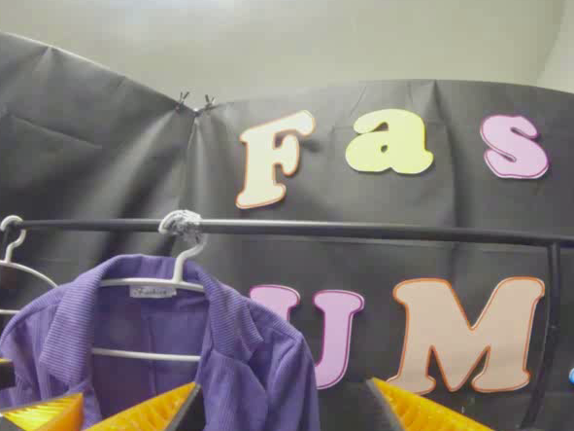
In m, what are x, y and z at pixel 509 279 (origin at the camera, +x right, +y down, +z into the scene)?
(0.493, 0.139, 0.545)

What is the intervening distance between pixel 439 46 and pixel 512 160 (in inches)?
25.33

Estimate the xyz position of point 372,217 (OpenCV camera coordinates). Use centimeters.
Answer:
(21.7, 0.2, 76.7)

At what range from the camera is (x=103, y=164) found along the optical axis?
85.5 centimetres

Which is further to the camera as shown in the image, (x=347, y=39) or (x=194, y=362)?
(x=347, y=39)

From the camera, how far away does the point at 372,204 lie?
0.783m

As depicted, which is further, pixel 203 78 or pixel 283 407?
pixel 203 78

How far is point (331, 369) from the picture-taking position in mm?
646

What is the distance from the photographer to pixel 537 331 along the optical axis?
475 millimetres

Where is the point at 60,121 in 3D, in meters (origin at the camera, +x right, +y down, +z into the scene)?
(-0.694, -0.367, 0.744)

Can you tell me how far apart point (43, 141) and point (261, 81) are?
93.6 cm

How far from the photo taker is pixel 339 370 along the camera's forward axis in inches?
25.09

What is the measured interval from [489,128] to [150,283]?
949 millimetres

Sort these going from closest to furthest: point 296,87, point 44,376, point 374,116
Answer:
point 44,376 < point 374,116 < point 296,87

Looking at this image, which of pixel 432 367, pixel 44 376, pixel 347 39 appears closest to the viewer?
pixel 44 376

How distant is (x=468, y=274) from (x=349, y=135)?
1.865 feet

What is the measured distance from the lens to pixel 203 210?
1.029 m

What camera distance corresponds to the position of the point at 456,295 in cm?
58.8

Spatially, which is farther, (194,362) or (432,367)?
(432,367)

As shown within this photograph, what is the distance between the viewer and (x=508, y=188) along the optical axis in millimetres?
659

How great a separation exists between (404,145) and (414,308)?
1.670 ft

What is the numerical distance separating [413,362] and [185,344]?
19.82 inches

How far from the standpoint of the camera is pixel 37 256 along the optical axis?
0.611m
